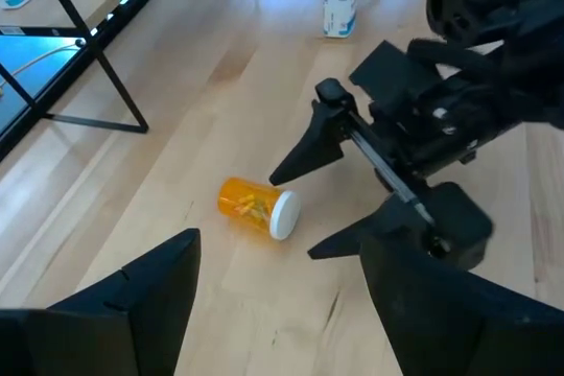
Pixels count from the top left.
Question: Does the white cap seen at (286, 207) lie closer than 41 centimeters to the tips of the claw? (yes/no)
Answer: yes

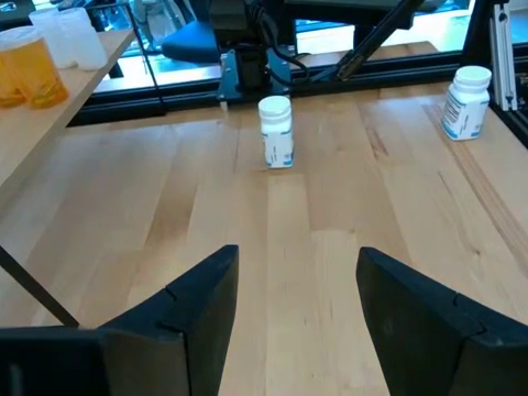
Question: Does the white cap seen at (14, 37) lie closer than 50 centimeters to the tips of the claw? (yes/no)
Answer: yes

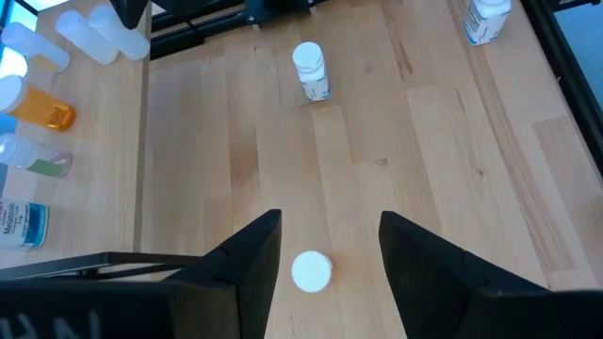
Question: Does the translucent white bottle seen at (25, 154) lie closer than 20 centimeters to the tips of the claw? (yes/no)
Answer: no

